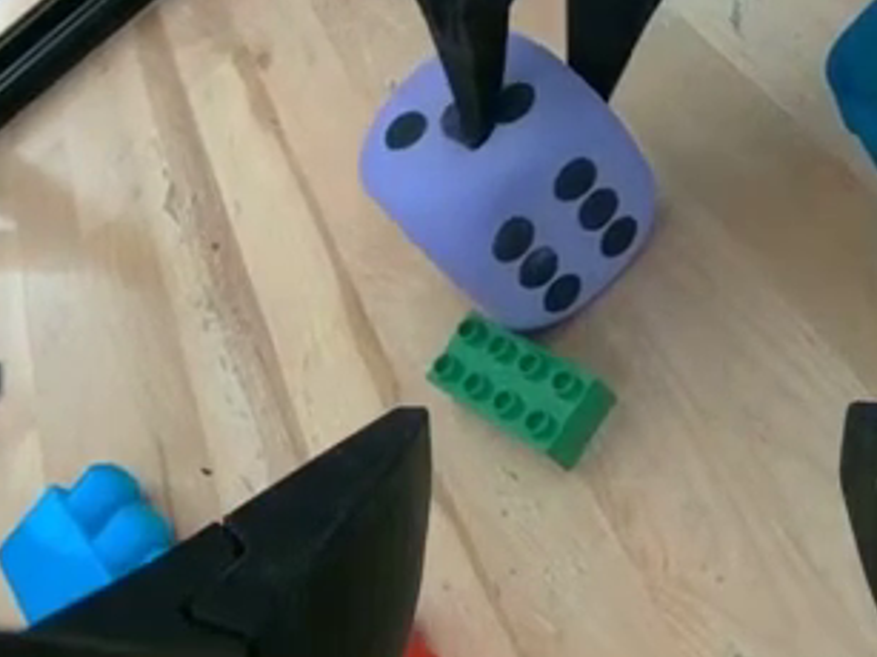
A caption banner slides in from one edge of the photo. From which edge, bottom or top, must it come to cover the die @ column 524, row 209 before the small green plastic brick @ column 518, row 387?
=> top
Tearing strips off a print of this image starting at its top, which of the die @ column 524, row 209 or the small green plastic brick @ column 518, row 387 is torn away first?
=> the die
